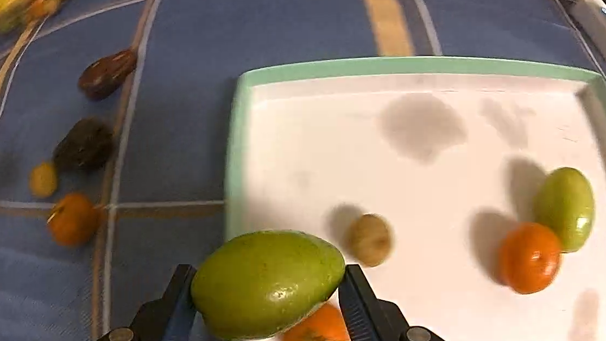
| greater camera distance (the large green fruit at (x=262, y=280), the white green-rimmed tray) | the white green-rimmed tray |
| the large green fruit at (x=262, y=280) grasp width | 1.3 inches |
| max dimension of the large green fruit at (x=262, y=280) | 1.9 inches |
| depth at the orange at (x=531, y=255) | 5.0 inches |
